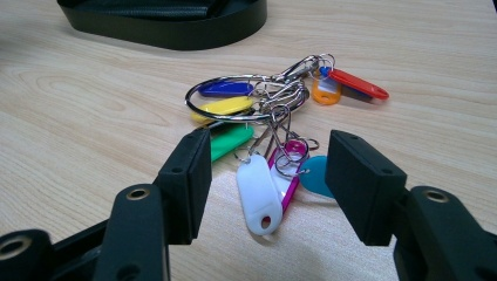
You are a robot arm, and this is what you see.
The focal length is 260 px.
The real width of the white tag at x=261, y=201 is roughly 0.020 metres.
